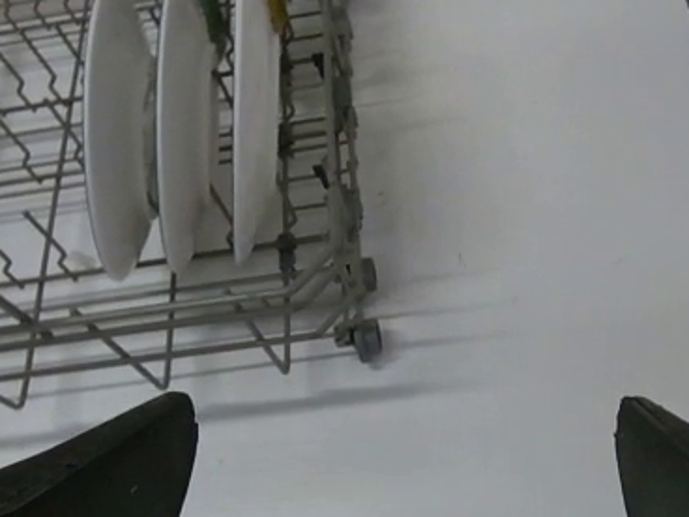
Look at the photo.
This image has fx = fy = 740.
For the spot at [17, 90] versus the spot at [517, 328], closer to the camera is the spot at [517, 328].
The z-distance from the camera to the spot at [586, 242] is 55.7cm.
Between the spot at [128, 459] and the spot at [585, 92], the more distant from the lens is the spot at [585, 92].
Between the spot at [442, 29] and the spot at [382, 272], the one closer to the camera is the spot at [382, 272].
